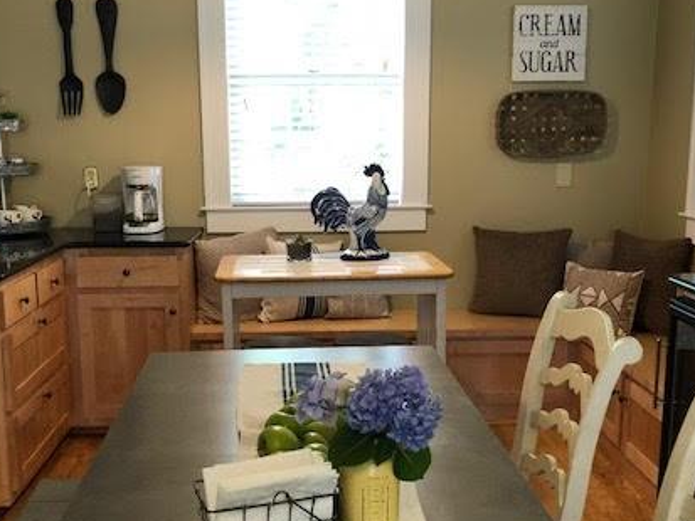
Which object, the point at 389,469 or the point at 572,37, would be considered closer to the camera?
the point at 389,469

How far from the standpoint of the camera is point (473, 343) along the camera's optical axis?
407 cm

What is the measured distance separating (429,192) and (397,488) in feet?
10.8

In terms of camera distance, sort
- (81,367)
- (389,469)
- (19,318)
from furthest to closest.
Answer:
(81,367) → (19,318) → (389,469)

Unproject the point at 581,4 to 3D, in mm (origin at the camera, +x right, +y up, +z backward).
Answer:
(1115, 1222, -4352)

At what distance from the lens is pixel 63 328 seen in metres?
3.83

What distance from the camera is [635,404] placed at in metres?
3.54

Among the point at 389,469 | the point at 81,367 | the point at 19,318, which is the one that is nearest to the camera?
the point at 389,469

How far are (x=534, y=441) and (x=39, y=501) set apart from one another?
1.16 meters

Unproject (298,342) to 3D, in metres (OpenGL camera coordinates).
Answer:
(-0.21, -0.35, -3.86)

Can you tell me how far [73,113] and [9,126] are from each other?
0.38 metres

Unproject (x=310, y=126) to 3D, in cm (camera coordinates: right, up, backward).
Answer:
(-18, 65, -439)

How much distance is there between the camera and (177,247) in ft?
12.8

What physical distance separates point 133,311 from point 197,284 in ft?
1.21

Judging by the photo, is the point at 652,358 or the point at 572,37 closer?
the point at 652,358

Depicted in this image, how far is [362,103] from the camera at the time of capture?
14.4 feet

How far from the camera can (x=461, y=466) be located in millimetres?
1551

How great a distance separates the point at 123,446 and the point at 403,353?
868 millimetres

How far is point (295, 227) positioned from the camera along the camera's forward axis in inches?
174

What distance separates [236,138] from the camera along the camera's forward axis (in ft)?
14.3

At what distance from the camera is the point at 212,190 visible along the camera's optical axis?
4.36m

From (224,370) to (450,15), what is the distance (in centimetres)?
273

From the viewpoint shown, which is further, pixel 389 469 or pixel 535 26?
pixel 535 26
